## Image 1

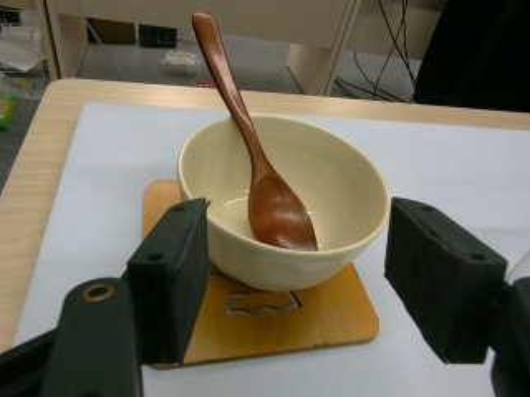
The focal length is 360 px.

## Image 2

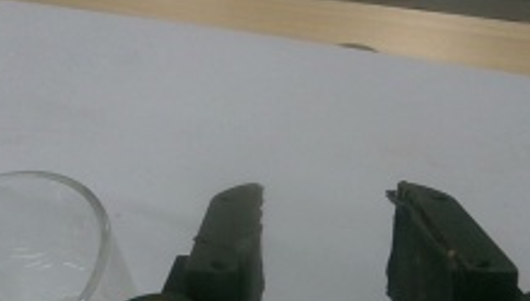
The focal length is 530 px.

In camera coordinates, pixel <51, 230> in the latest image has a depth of 19 centimeters.
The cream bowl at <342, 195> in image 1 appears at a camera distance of 24 centimeters.
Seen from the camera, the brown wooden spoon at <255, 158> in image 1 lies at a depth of 23 centimeters.
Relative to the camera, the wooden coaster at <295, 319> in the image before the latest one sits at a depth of 21 centimeters.
